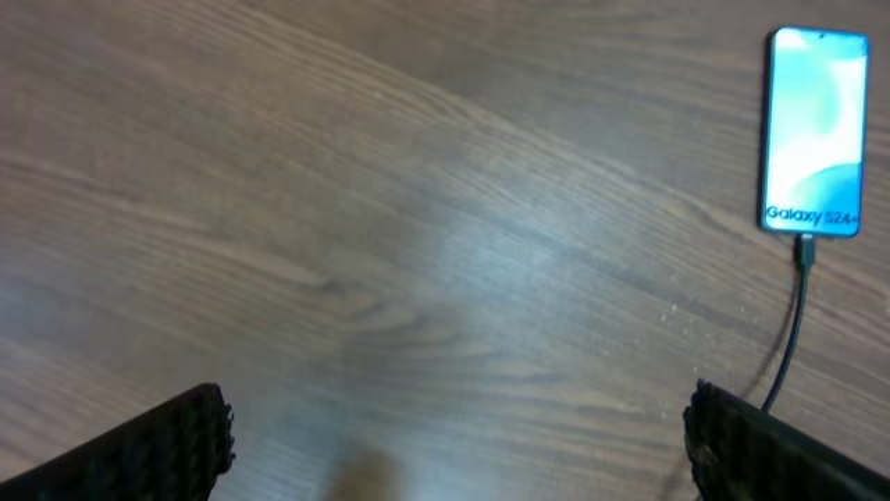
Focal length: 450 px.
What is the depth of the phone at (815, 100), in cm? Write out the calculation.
Actual size ≈ 15.6 cm
Edge pixels: (809, 232), (819, 29)
Apparent size = √((819 − 809)² + (232 − 29)²) = 203 px
Depth = focal length × actual size / apparent size = 450 × 15.6 / 203 = 34.6 cm
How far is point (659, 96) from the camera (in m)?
0.344
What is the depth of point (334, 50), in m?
0.335
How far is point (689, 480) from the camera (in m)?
0.086
